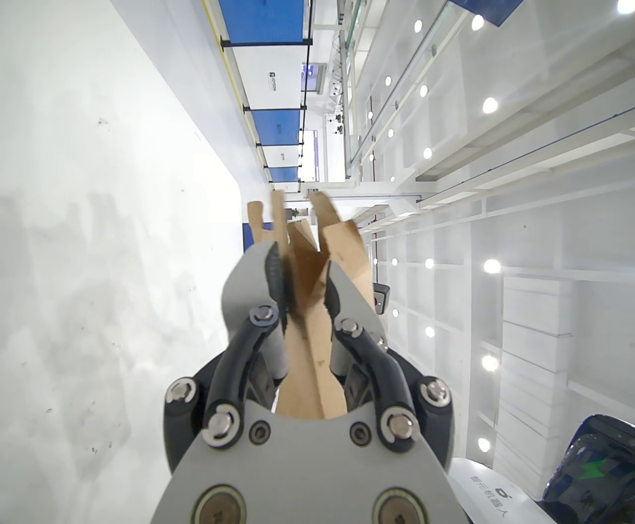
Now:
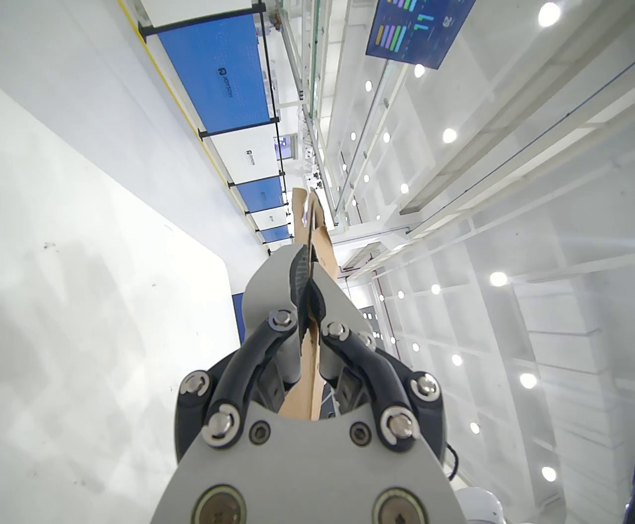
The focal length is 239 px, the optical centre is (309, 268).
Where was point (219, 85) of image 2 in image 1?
out of view
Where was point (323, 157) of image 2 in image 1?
[350, 98]
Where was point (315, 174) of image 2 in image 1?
[338, 117]
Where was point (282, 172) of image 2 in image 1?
[303, 106]
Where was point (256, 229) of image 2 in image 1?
[264, 165]
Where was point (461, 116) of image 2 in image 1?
[508, 87]
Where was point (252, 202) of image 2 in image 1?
[265, 134]
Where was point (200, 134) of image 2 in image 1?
[222, 42]
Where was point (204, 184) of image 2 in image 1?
[218, 103]
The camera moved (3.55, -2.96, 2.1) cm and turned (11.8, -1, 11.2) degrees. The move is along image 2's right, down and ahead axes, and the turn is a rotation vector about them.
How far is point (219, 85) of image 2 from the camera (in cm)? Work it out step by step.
Same point in image 1: out of view, so can't triangulate
Depth by eye ~ 266.3 cm
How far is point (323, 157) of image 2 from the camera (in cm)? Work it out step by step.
Same point in image 1: (350, 98)
Lens distortion: small
With the camera's turn undone = (350, 98) rotated by (-11.8, 1, -11.2) degrees = (324, 159)
Shift in y = 159 - 157 = 2 px, too small to triangulate
Depth by eye ~ 658.4 cm
